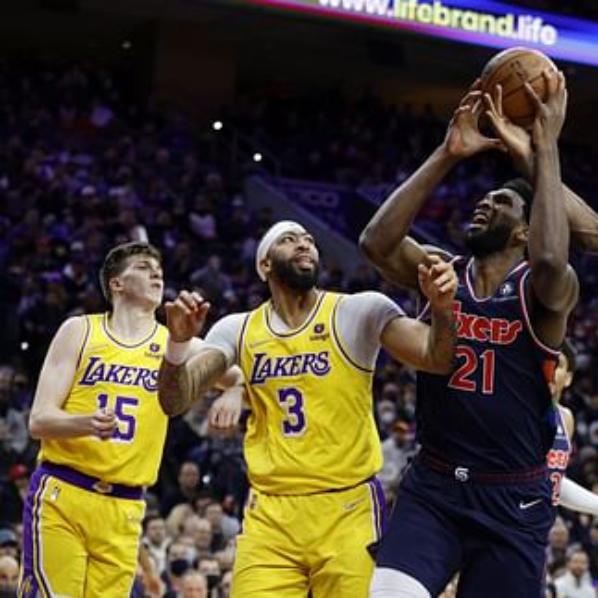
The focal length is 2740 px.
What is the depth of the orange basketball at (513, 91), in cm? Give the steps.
Opposite edges: (541, 52), (507, 118)
Physical size ~ 28.7 cm
Size in the image = sqrt((541 - 507)**2 + (118 - 52)**2) = 74 px
Distance from the camera = focal length * physical size / size in the image = 2740 * 28.7 / 74 = 1062.7 cm
